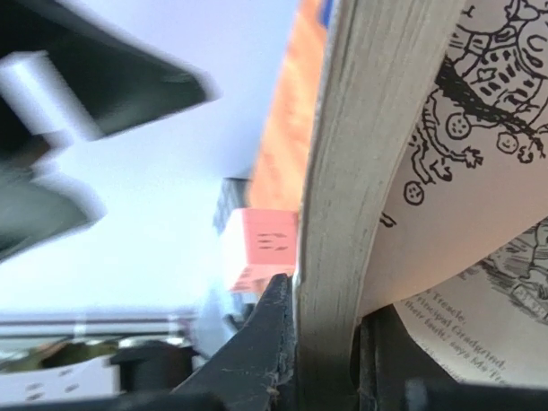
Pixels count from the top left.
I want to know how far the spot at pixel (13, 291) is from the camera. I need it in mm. 886 millimetres
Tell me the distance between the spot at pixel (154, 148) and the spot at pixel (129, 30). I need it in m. 0.159 metres
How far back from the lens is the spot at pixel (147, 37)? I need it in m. 0.662 metres
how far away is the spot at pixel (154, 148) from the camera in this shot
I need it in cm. 76.0 centimetres
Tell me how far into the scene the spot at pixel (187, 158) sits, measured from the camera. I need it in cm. 77.7 centimetres
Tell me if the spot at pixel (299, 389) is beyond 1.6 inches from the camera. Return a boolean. true
